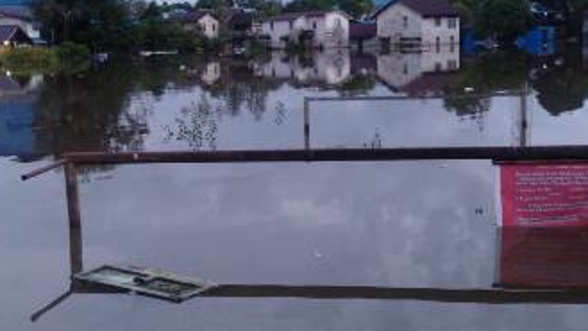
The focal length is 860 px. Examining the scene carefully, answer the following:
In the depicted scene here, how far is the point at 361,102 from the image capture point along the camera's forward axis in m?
23.9

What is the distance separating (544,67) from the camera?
3966 centimetres

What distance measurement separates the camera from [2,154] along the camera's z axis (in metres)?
16.4

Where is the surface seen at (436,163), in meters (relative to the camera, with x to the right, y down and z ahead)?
(2.21, -0.03, 13.30)

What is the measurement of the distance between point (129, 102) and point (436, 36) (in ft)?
181

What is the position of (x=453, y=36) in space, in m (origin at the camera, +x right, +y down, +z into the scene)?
(14.55, -11.79, 78.53)

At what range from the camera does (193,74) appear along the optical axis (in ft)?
139

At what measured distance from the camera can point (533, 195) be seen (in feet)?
29.3

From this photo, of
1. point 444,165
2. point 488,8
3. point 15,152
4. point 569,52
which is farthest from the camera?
point 488,8

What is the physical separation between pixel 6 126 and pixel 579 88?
17044 mm

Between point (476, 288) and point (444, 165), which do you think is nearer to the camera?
point (476, 288)

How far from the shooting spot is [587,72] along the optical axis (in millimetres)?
34645

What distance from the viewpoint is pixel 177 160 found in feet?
28.1

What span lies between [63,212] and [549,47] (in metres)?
59.7

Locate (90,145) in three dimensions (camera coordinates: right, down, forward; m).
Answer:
(-4.04, -0.39, 17.04)

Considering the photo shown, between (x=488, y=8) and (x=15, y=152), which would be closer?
(x=15, y=152)

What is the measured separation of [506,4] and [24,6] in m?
41.8

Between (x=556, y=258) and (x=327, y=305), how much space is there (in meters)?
2.41

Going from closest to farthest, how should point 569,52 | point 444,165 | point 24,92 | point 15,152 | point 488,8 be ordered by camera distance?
point 444,165
point 15,152
point 24,92
point 569,52
point 488,8

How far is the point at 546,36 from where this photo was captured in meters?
68.3

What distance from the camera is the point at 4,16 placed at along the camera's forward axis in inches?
2790

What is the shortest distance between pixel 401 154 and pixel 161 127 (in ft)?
39.7

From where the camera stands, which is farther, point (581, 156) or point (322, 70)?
point (322, 70)
